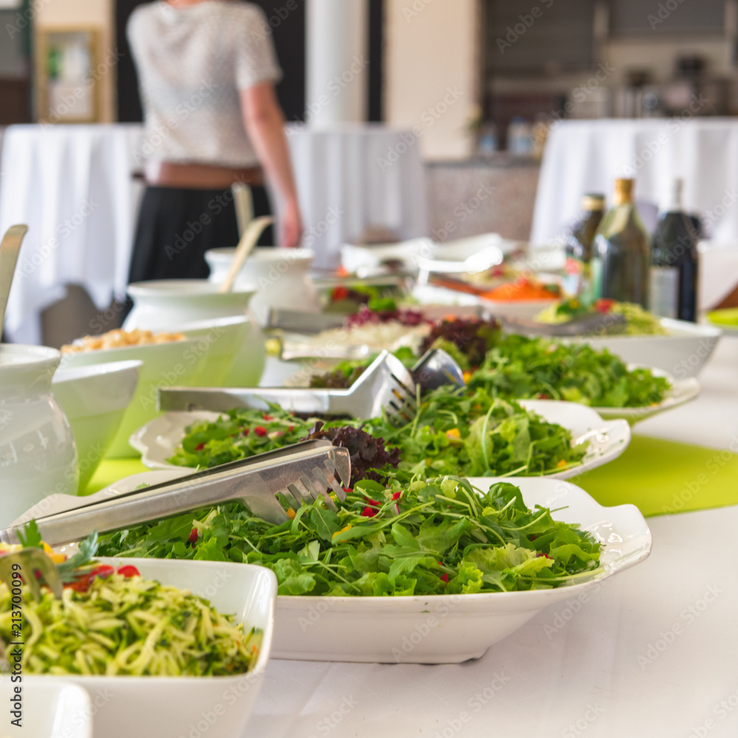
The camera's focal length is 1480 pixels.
1. Give an estimate of the overall length of the dark wine bottle at 674,262. Round it.
28cm
2. How far from the olive oil bottle at 622,250 is the dark wine bottle at 674,262? Round it.
12cm
3. Give me the range from the camera to the dark wine bottle at 674,262. Round it.
299cm
